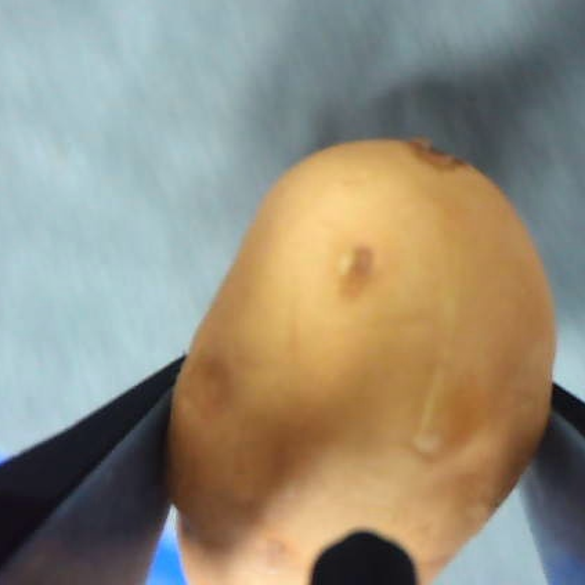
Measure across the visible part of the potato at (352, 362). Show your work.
True size ≈ 5.5 cm
Edge pixels: (186, 362), (551, 362)
Apparent size = 551 - 186 = 365 px
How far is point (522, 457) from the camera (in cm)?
9.1
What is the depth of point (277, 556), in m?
0.082
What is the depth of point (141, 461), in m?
0.098
